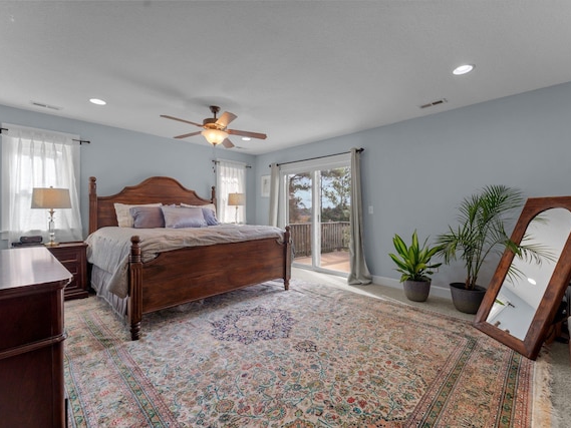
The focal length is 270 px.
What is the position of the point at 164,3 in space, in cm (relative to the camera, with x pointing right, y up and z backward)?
(-76, 133, -173)

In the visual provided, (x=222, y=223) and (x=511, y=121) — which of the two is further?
(x=222, y=223)

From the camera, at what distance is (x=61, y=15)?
1.87 meters

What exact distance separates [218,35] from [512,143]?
10.7 ft

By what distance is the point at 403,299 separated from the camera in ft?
11.3

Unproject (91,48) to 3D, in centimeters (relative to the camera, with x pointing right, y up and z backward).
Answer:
(-155, 133, -223)

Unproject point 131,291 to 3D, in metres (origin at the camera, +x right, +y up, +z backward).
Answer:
(-1.34, -0.68, -2.42)

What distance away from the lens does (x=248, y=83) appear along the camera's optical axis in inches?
109

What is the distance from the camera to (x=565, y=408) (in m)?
1.49

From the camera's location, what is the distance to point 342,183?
4.76 meters

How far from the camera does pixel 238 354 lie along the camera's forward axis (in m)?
2.14

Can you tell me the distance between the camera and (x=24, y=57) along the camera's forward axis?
238cm

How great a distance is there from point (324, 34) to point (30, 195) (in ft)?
13.7

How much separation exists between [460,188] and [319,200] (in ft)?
7.70

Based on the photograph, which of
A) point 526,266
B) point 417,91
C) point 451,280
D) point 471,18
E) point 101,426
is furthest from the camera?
point 451,280

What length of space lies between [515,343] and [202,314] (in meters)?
2.92

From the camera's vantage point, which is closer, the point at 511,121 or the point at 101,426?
the point at 101,426

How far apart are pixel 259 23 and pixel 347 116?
2.10m

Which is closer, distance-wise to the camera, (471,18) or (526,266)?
(471,18)

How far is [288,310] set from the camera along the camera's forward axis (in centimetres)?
306

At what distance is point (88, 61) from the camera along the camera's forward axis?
95.4 inches

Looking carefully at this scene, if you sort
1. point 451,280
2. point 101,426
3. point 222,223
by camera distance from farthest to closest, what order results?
1. point 222,223
2. point 451,280
3. point 101,426

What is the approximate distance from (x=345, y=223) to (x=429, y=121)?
2.03 meters
